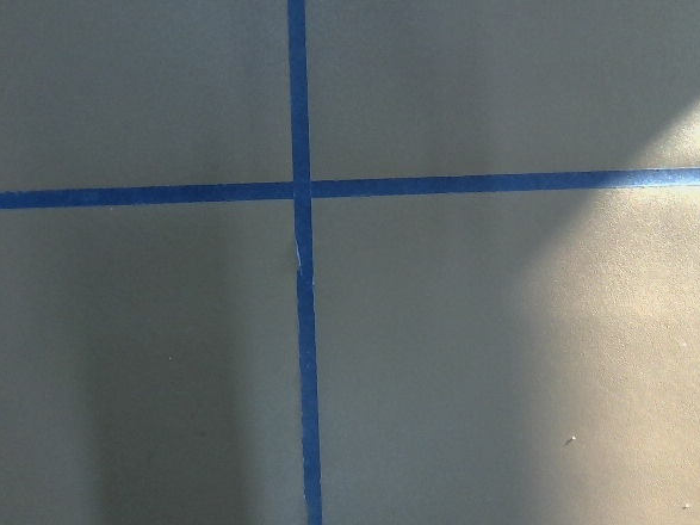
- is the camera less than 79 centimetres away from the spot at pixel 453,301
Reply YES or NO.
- YES
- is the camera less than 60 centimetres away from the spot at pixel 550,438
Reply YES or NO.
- YES
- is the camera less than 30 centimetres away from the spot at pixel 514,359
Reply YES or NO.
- NO
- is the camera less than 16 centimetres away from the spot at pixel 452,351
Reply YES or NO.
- NO
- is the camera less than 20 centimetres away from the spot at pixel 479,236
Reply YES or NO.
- NO
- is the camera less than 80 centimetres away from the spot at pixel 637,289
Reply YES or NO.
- YES
